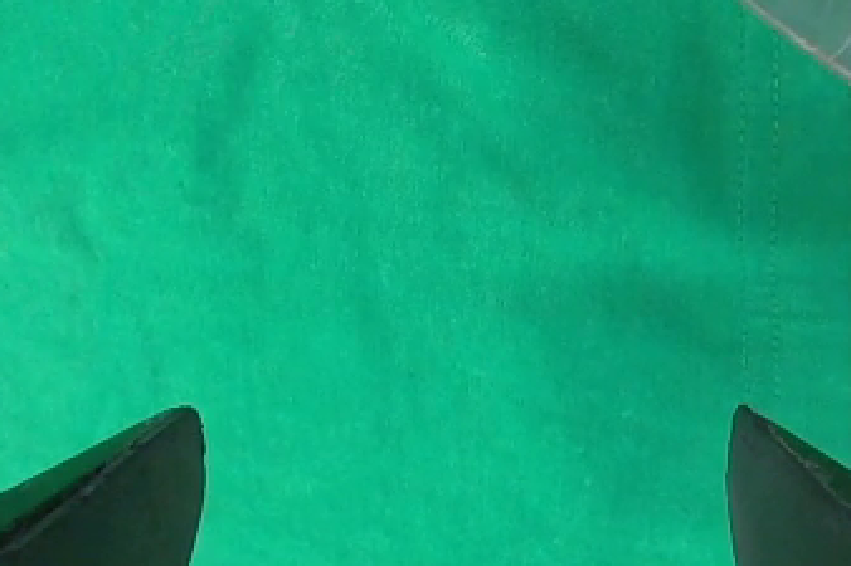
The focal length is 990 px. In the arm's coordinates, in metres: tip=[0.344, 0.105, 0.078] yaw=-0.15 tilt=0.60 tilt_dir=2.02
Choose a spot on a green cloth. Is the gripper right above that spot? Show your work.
Green cloth: at (137, 66)
Going straight down, the gripper lands at: (587, 290)
Offset right in the picture ≈ -0.106 m
Offset up in the picture ≈ 0.042 m
Picture right, in the arm's axes = (cos(yaw), sin(yaw)) = (cos(-0.15), sin(-0.15)) = (0.989, -0.149)
Picture up, in the arm's axes = (-sin(yaw), cos(yaw)) = (0.149, 0.989)
Move = offset right × picture right + offset up × picture up = -0.106 × (0.989, -0.149) + 0.042 × (0.149, 0.989) = (-0.099, 0.057) m
Target = tip + move = (0.344, 0.105) + (-0.099, 0.057) = (0.245, 0.162) m
Length of the move = √((-0.099)² + 0.057²) = 0.114 m
Lined up (within 0.02 m)? 0.114 ≥ 0.02, so no
